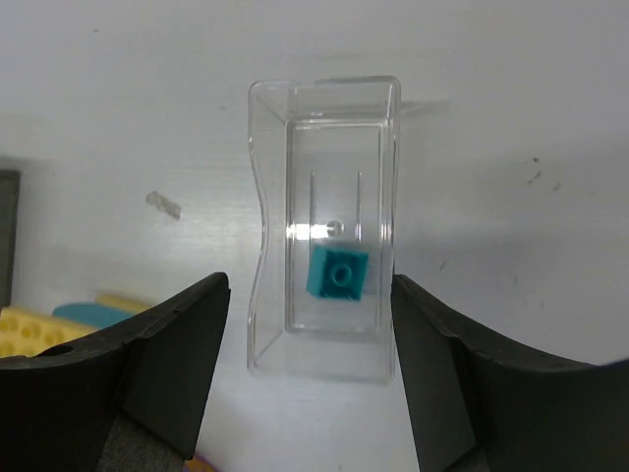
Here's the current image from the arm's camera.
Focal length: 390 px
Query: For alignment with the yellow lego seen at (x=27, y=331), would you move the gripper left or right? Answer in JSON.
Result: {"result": "left"}
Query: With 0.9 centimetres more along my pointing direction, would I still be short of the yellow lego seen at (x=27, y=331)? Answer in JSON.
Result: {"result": true}
